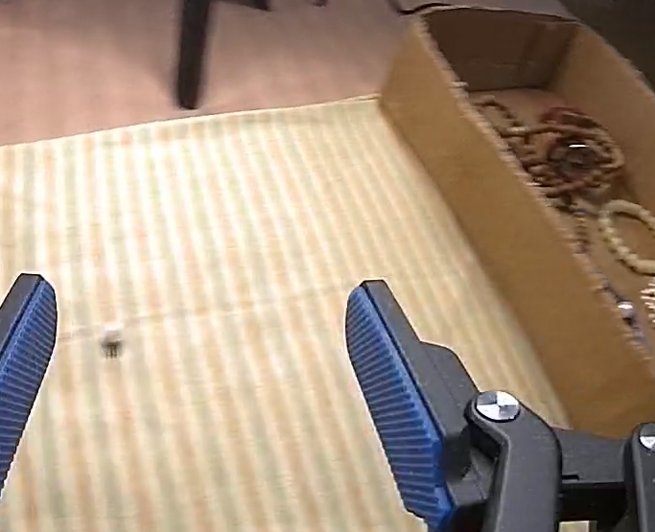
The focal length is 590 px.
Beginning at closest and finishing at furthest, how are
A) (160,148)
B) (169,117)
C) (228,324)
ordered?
(228,324) < (160,148) < (169,117)

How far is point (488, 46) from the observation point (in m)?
0.355

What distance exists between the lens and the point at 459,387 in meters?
0.091

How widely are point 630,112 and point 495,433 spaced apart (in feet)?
1.178

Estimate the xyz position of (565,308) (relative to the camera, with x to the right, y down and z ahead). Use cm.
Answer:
(10.4, 2.2, 24.4)

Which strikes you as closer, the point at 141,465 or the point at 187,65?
the point at 141,465

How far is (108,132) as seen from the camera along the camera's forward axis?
10.43 inches

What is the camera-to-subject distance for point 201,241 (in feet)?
0.828

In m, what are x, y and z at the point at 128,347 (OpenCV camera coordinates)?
(-0.074, 0.033, 0.215)

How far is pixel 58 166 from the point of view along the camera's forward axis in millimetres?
246

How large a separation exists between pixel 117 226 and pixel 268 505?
132mm

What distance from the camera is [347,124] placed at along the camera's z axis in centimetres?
32.6

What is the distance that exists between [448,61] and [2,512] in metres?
0.329

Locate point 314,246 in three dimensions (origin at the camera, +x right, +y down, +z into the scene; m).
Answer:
(-0.006, -0.009, 0.270)

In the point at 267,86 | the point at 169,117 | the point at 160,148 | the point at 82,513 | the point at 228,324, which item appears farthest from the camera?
the point at 267,86

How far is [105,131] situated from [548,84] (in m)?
0.319

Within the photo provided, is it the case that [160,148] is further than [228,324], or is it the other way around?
[160,148]

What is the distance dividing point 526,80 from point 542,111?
0.171 feet

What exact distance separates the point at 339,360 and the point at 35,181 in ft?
0.503

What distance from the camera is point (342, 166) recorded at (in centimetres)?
30.6

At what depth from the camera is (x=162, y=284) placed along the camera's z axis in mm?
235

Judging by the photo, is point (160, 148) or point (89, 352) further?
point (160, 148)

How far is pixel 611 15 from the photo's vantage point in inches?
59.74
